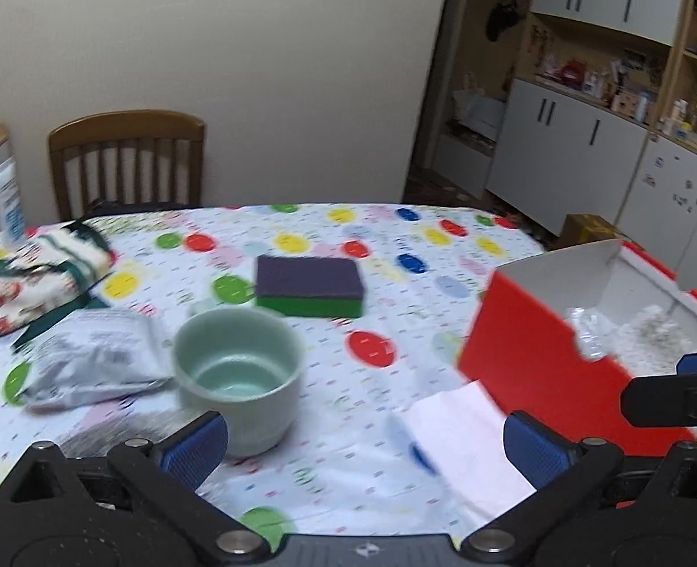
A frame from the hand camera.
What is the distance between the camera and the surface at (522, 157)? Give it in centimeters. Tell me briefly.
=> Close to 230.8 centimetres.
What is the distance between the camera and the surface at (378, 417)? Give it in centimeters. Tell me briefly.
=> Close to 30.9 centimetres.
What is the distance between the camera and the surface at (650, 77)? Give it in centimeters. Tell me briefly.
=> Close to 170.9 centimetres.
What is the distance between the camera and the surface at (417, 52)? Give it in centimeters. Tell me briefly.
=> Close to 119.6 centimetres.
